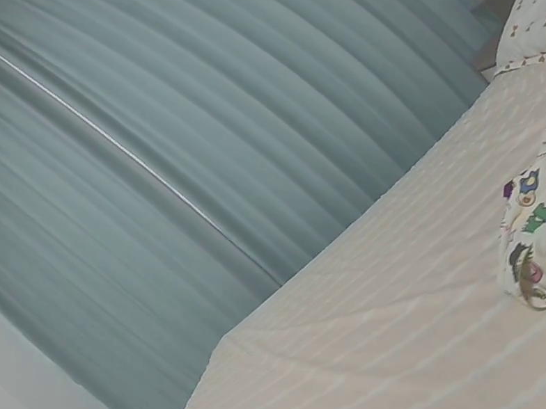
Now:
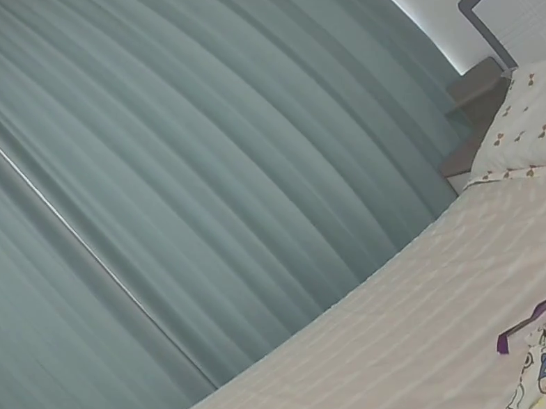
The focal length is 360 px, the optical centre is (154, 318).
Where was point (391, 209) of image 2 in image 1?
[428, 103]
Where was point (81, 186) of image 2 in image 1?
[138, 117]
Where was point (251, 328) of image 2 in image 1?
[307, 227]
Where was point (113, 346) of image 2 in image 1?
[186, 260]
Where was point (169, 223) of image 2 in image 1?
[224, 139]
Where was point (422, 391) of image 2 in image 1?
[449, 237]
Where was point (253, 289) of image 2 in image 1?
[308, 191]
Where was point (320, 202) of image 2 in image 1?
[362, 104]
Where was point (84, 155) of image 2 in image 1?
[136, 88]
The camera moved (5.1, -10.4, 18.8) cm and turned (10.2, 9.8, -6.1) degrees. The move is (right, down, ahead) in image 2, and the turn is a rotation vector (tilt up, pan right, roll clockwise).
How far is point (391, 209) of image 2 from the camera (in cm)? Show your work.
Match in image 1: (428, 103)
Lens distortion: too large to triangulate
Estimated depth ~ 124.6 cm
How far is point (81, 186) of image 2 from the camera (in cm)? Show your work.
Match in image 1: (138, 117)
Lens distortion: too large to triangulate
Estimated depth ~ 156.4 cm
